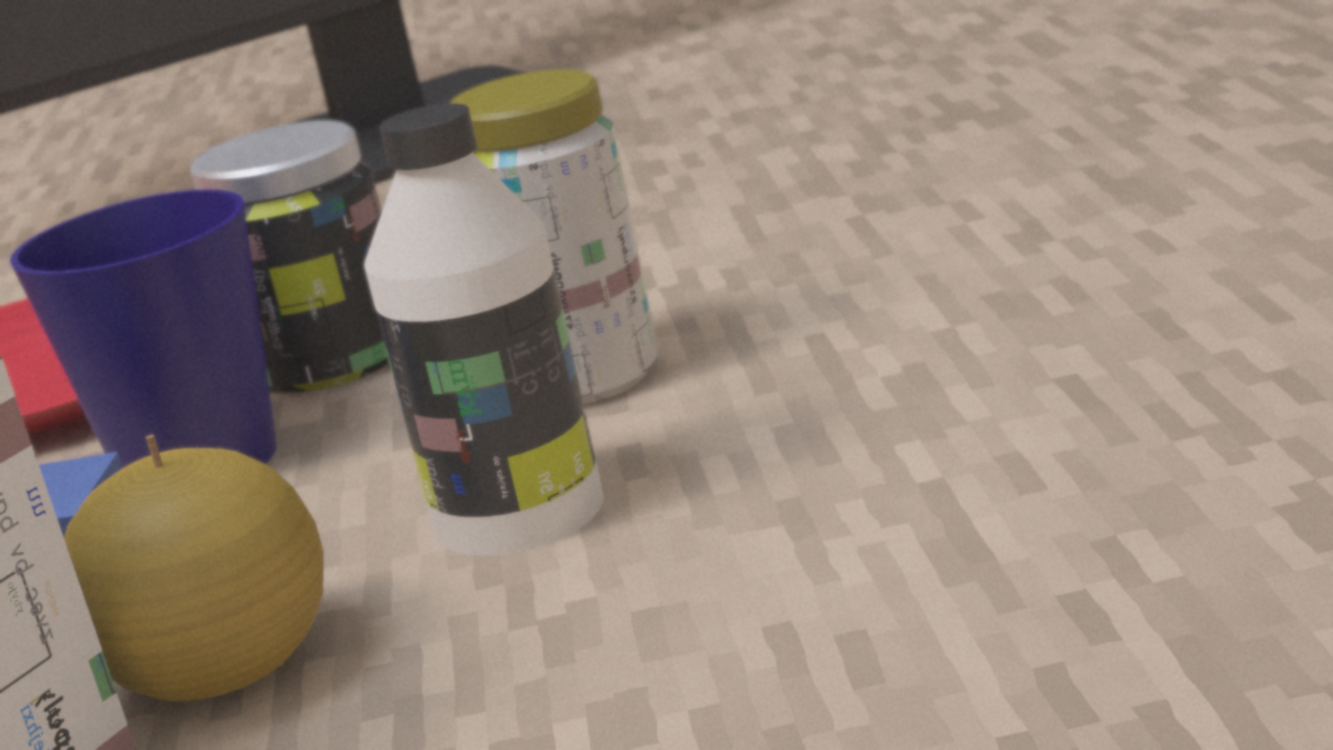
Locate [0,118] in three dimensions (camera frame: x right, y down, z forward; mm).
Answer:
(-516, -199, 1509)

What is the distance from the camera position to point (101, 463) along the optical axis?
68.0 cm

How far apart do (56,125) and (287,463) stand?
0.768 meters

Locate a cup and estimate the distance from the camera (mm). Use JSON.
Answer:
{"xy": [156, 322], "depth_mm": 727}

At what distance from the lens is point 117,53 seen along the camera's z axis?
43.99 inches

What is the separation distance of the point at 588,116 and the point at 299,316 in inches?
6.63

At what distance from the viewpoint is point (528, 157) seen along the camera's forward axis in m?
0.733

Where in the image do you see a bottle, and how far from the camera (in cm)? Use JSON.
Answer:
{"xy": [478, 345], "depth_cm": 63.9}

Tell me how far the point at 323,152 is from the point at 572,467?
221 mm

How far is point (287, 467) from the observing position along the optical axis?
77.4cm

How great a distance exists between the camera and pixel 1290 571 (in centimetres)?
56.7

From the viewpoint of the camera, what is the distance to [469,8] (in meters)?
1.570

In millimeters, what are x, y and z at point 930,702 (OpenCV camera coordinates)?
(73, 91, 539)

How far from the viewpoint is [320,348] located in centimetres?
83.3

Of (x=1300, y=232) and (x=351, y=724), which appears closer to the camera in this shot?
(x=351, y=724)

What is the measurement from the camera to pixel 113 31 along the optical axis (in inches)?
43.83

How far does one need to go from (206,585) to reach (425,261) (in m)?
0.128

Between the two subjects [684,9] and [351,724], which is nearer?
[351,724]

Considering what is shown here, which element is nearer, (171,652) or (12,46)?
(171,652)
